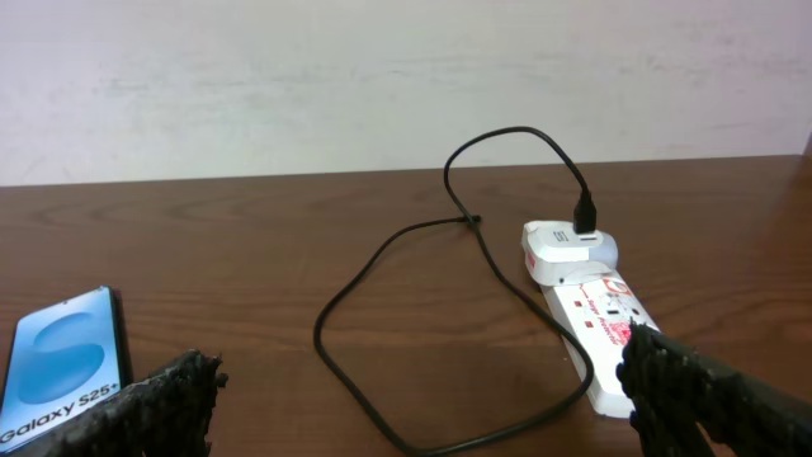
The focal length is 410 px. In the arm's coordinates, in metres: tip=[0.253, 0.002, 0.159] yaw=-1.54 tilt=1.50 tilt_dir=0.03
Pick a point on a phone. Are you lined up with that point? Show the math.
Phone: at (69, 370)
Where the gripper would land if lowered vertically: below the image
Offset right in the image: about -0.258 m
Offset up in the image: about 0.151 m
Image right, in the arm's axes = (cos(yaw), sin(yaw)) = (cos(-1.54), sin(-1.54)) = (0.031, -1.000)
Image up, in the arm's axes = (-sin(yaw), cos(yaw)) = (1.000, 0.031)
Move = offset right * image right + offset up * image up = -0.258 * (0.031, -1.000) + 0.151 * (1.000, 0.031) = (0.143, 0.263) m
New position = tip + move = (0.253, 0.002) + (0.143, 0.263) = (0.396, 0.265) m
Distance to move = sqrt(0.143^2 + 0.263^2) = 0.299 m
Lined up (within 0.02 m)? 0.299 >= 0.02, so no
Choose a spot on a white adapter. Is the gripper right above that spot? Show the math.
White adapter: at (571, 259)
Where the gripper would land if lowered vertically: below the image
Offset right in the image: about 0.129 m
Offset up in the image: about 0.206 m
Image right, in the arm's axes = (cos(yaw), sin(yaw)) = (cos(-1.54), sin(-1.54)) = (0.031, -1.000)
Image up, in the arm's axes = (-sin(yaw), cos(yaw)) = (1.000, 0.031)
Move = offset right * image right + offset up * image up = 0.129 * (0.031, -1.000) + 0.206 * (1.000, 0.031) = (0.210, -0.123) m
New position = tip + move = (0.253, 0.002) + (0.210, -0.123) = (0.463, -0.121) m
Distance to move = sqrt(0.210^2 + (-0.123)^2) = 0.243 m
Lined up (within 0.02 m)? 0.243 >= 0.02, so no
